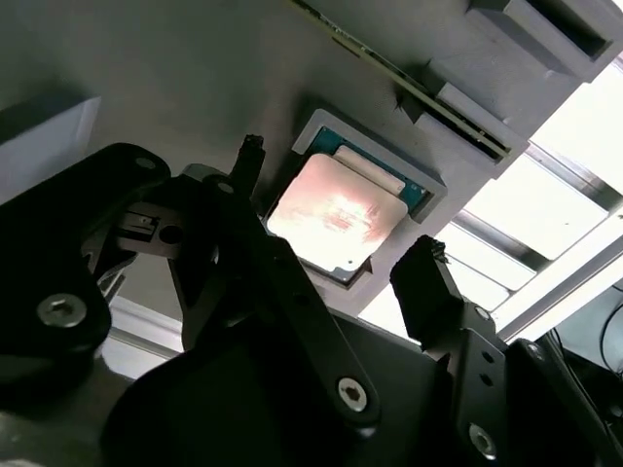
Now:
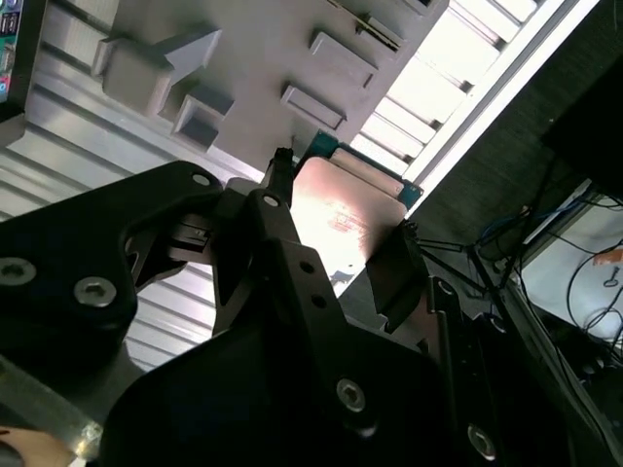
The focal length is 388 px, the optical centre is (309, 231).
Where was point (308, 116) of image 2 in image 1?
hidden
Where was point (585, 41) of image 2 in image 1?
out of view
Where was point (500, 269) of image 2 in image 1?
hidden
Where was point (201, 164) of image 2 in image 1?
hidden
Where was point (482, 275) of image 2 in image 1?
hidden
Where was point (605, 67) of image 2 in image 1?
out of view
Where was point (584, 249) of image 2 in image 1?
out of view
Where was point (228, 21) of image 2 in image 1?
[108, 84]
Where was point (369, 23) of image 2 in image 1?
[437, 102]
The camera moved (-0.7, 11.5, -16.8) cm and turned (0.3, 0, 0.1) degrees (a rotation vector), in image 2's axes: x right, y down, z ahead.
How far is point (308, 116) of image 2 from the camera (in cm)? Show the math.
Match in image 1: hidden, so can't triangulate
Depth by eye ≈ 33.1 cm
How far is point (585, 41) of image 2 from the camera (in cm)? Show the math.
Match in image 1: out of view, so can't triangulate
Depth by eye ≈ 105.8 cm
